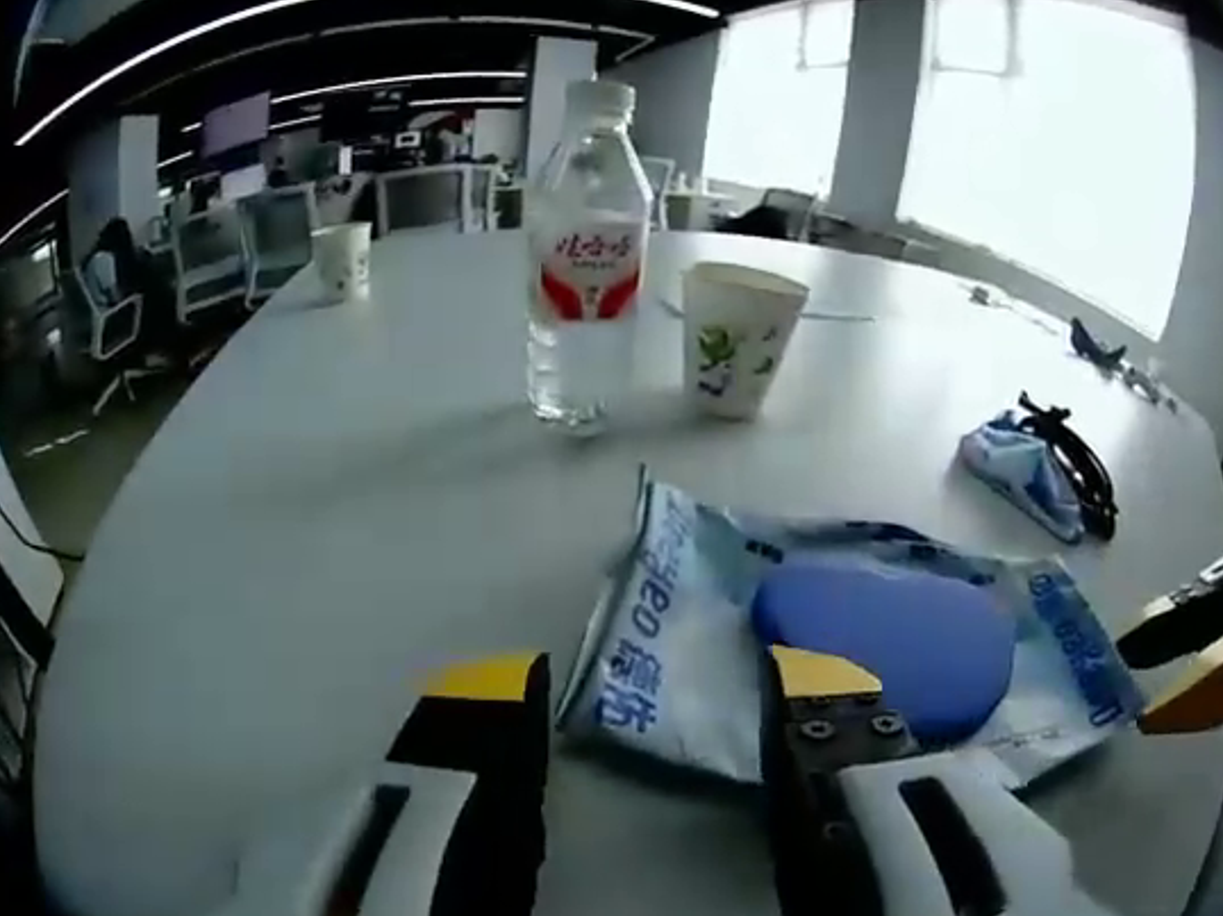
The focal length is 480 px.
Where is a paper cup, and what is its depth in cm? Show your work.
Position in the image: (739, 337)
Edge pixels: (685, 332), (783, 352)
Size in the image = √((783 − 685)² + (352 − 332)²) = 100 px
Physical size ≈ 5.6 cm
Distance = focal length × physical size ÷ size in the image = 480 × 5.6 ÷ 100 = 26.9 cm
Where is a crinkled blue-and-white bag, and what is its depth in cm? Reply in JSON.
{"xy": [687, 653], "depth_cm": 13.5}
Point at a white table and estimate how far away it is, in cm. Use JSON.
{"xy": [319, 505], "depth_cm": 18.2}
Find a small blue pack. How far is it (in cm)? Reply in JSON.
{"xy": [1035, 464], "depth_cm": 22.3}
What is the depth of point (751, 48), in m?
2.977
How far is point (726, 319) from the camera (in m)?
0.244
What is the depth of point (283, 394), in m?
0.261
